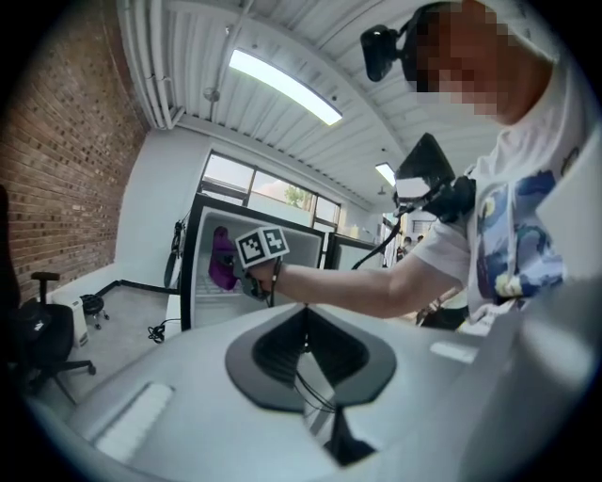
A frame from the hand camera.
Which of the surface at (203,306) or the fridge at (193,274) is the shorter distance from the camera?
The fridge at (193,274)
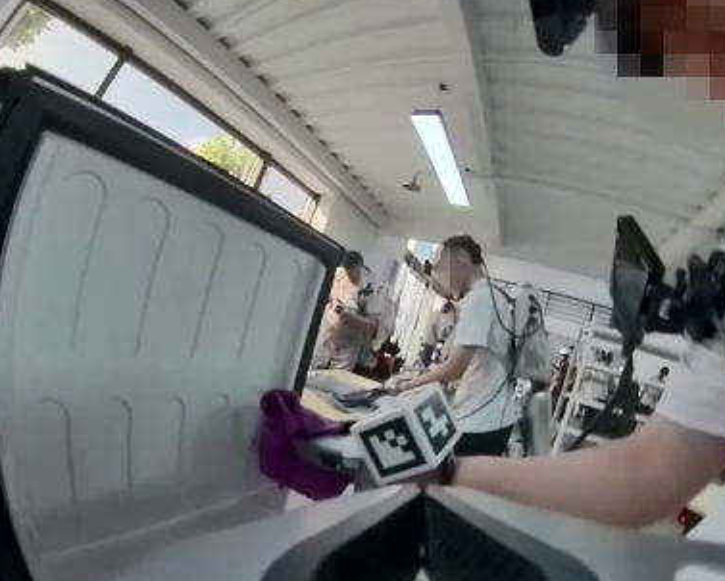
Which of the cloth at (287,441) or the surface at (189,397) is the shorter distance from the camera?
The surface at (189,397)
